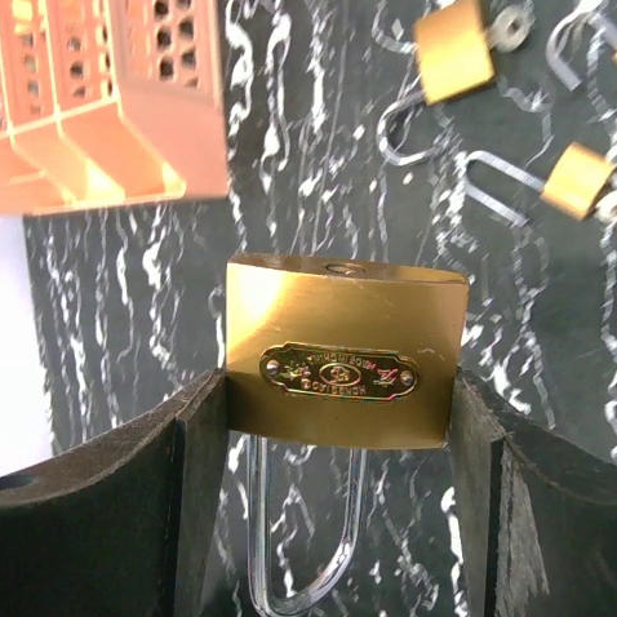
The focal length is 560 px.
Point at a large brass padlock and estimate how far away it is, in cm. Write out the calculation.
Location: (343, 325)
Opposite edges: (225, 342), (457, 364)
Apparent size = sqrt((457 - 225)^2 + (364 - 342)^2) = 233 px
Real size ≈ 5.6 cm
Depth = focal length * real size / apparent size = 560 * 5.6 / 233 = 13.5 cm
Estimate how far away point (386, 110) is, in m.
0.35
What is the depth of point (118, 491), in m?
0.07
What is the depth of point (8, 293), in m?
0.70
